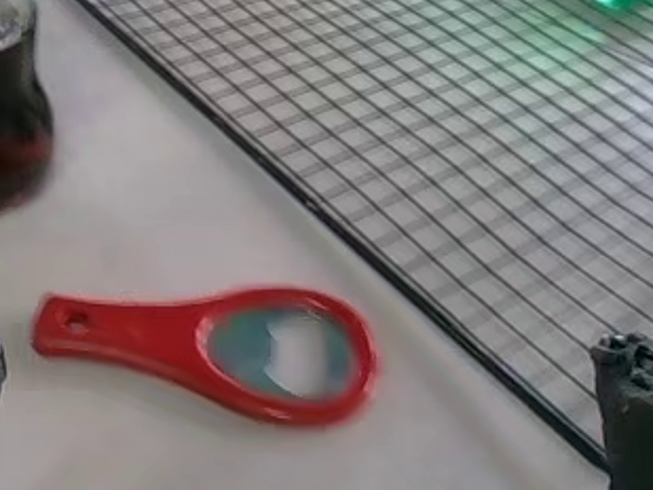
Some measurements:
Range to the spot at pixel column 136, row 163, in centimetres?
About 26.9 centimetres from the camera.
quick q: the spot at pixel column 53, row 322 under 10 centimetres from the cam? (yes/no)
no
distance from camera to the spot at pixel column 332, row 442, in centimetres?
Approximately 20.9 centimetres.
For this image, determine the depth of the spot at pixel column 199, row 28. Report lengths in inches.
Roughly 12.7 inches from the viewpoint.
